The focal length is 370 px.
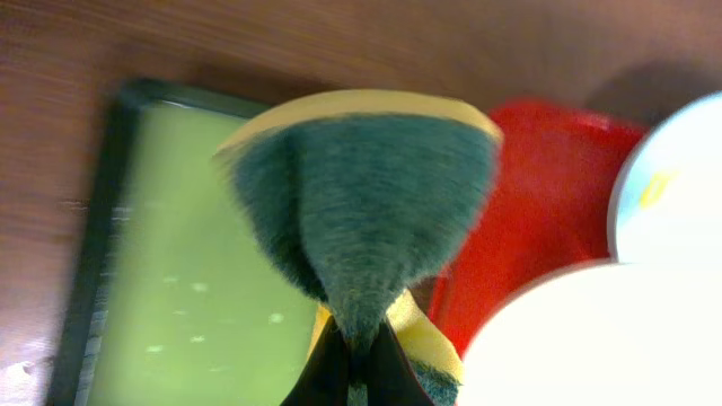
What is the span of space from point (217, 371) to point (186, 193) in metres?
0.138

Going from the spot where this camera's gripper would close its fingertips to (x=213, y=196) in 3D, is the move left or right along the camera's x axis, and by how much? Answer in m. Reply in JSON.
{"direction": "left", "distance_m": 0.111}

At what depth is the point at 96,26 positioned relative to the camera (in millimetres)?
271

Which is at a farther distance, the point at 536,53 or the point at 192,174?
the point at 536,53

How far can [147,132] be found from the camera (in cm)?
26.9

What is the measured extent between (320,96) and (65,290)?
0.240 m

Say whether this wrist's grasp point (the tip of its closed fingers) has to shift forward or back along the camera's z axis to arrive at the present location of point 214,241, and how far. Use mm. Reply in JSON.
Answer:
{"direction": "forward", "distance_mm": 180}

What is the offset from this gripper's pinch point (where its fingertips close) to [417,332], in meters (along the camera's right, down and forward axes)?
(0.018, 0.005, 0.015)

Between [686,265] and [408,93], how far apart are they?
0.280 meters

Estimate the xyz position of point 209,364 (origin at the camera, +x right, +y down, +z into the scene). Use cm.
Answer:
(-11.7, 12.2, 27.7)

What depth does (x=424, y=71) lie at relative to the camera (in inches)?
11.59

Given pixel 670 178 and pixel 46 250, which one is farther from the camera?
pixel 670 178

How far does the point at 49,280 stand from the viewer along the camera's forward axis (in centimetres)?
26.9

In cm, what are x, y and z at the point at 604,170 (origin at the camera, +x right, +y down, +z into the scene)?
(20.4, -2.8, 30.7)

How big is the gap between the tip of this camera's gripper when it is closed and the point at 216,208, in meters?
0.213

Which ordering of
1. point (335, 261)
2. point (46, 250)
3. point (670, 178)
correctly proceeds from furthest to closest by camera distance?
point (670, 178) → point (46, 250) → point (335, 261)

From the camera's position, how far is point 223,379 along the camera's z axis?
0.278 meters

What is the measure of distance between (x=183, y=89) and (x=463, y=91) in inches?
8.26

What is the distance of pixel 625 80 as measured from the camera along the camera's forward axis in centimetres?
31.1

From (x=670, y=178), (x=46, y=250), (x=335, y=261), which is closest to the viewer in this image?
(x=335, y=261)

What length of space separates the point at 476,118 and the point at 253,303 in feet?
0.743

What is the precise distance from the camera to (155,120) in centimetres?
26.9

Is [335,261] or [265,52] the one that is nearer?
[335,261]

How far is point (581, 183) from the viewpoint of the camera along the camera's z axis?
0.305 meters

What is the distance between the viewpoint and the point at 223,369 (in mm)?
278

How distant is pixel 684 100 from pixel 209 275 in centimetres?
42.4

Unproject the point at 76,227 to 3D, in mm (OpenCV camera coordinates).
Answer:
(-214, 17, 270)
